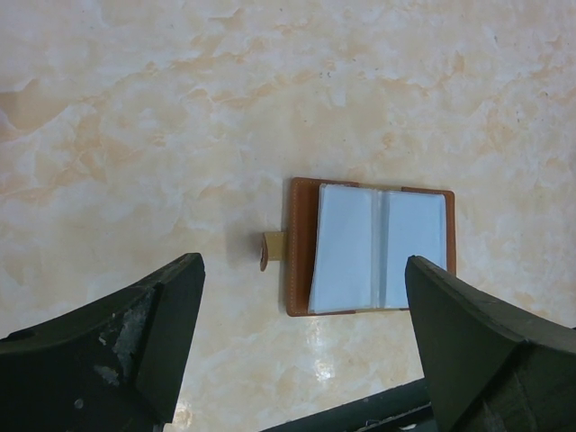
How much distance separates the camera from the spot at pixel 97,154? 10.1 inches
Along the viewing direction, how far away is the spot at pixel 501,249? 14.4 inches
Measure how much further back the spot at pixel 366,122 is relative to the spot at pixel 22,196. 3.2 inches
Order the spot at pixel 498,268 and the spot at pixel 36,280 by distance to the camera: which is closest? The spot at pixel 36,280
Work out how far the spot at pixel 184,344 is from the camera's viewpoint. 5.1 inches
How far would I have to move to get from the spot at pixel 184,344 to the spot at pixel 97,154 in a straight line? 7.0 inches
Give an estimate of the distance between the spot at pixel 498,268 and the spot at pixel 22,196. 15.4 inches
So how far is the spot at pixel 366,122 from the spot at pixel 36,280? 10.4 inches
